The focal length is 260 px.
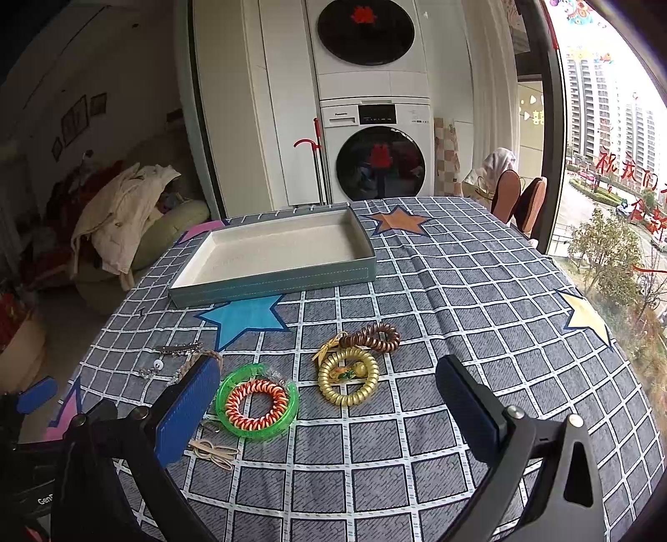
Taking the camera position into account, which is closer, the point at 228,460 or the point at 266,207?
the point at 228,460

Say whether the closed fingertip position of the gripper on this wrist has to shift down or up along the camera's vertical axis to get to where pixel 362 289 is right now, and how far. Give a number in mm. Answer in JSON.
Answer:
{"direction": "up", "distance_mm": 30}

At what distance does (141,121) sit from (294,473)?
2.690 m

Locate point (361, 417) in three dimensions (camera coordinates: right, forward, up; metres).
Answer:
(0.028, 0.184, -0.105)

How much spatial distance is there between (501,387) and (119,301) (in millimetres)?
1531

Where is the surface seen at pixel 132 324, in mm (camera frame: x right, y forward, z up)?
(-306, 317, -64)

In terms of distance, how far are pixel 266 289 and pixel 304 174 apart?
1.232 meters

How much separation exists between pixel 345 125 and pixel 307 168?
1.084ft

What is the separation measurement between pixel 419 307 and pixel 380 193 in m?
1.223

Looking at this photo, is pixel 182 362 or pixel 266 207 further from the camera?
pixel 266 207

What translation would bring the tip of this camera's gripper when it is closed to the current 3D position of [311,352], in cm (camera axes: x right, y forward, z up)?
(-1.6, 11.9, -3.1)

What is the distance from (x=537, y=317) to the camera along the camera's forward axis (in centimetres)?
23.1

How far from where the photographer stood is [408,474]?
138 millimetres

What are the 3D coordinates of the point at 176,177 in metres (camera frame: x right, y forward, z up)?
(-0.826, 1.153, 0.590)

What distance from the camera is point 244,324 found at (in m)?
0.292

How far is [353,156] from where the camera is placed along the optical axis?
4.101 ft

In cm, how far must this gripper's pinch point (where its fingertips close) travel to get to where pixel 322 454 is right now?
9.7

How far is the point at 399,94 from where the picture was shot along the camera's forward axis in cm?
102.2

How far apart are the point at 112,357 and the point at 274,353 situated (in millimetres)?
256

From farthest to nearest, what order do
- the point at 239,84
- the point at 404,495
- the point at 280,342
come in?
the point at 239,84 → the point at 280,342 → the point at 404,495

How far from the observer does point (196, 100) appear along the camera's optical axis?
873 mm

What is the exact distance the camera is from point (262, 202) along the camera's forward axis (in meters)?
1.177

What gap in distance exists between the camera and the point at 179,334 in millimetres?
287

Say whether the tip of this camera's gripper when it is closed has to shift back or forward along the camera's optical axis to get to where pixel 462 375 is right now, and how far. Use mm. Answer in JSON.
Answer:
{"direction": "back", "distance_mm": 47}

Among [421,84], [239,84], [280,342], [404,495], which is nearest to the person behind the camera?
[404,495]

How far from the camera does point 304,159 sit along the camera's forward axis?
1.325 meters

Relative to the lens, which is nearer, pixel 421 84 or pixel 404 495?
pixel 404 495
